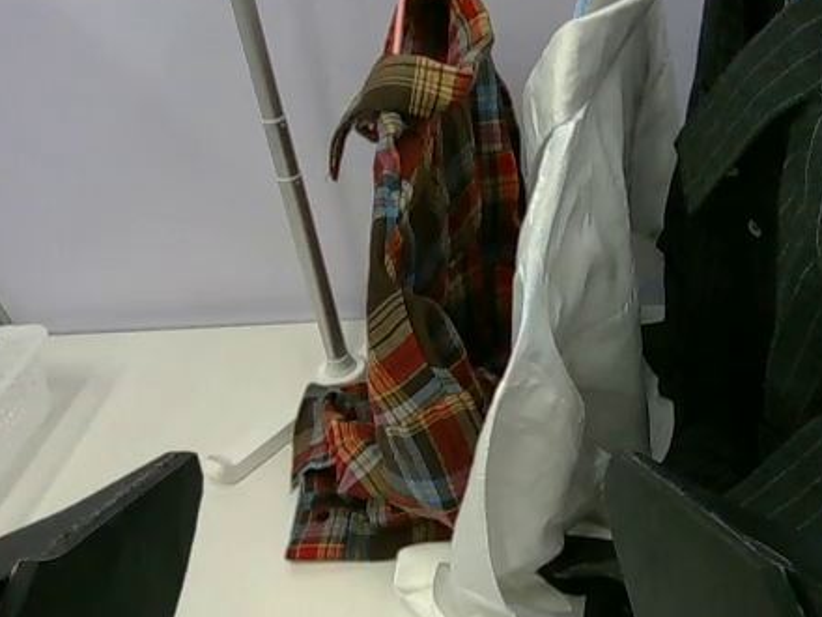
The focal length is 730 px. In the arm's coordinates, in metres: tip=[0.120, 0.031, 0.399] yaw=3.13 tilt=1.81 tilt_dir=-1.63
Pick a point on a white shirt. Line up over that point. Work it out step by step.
White shirt: at (600, 101)
Going straight down, the gripper lands: below the picture
Error right in the picture ≈ 0.092 m
Error up in the picture ≈ 0.247 m
Picture right, in the arm's axes = (cos(yaw), sin(yaw)) = (cos(3.13), sin(3.13)) = (-1.000, 0.012)
Picture up, in the arm's axes = (-sin(yaw), cos(yaw)) = (-0.012, -1.000)
Move = error right × picture right + error up × picture up = 0.092 × (-1.000, 0.012) + 0.247 × (-0.012, -1.000) = (-0.095, -0.246) m
New position = tip + move = (0.120, 0.031) + (-0.095, -0.246) = (0.025, -0.215) m
Length of the move = √((-0.095)² + (-0.246)²) = 0.264 m
Lined up before the move (within 0.02 m)? 0.264 ≥ 0.02, so no
